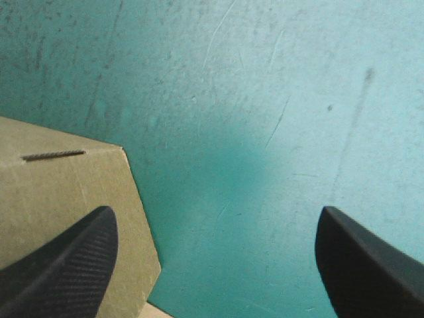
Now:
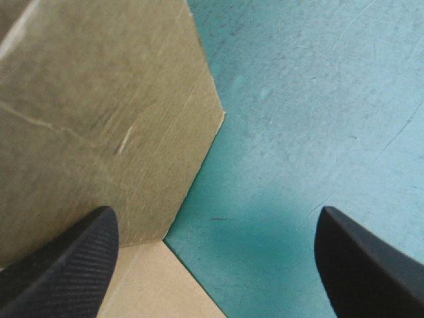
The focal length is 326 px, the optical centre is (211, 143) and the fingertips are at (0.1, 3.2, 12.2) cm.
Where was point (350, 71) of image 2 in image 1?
[223, 84]
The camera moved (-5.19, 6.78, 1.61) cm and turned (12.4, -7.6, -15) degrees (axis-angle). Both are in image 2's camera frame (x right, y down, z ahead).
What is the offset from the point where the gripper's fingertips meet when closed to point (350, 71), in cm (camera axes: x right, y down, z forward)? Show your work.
In image 1: (223, 84)
Lens distortion: small
Without the rotation = (223, 84) rotated by (-12.4, 7.6, 15) degrees = (272, 165)
Disparity in y = 165 − 71 = 94 px
Pixels from centre = 165 − 143 = 22 px
Depth = (focal length × move down − pixels from centre × move ahead) ÷ disparity = (326 × 6.78 − 22 × 1.61) ÷ 94 = (2210.28 − 35.42) ÷ 94 = 2174.86 ÷ 94 = 23.1 cm
Right of the camera ≈ 9.7 cm
Down from the camera ≈ -5.0 cm
Offset = (right, down, depth) − fingertips = (9.7, -5.0, 23.1) − (0.1, 3.2, 12.2) = (9.6, -8.2, 10.9) cm
If I closed now, would that point be between the fingertips? no
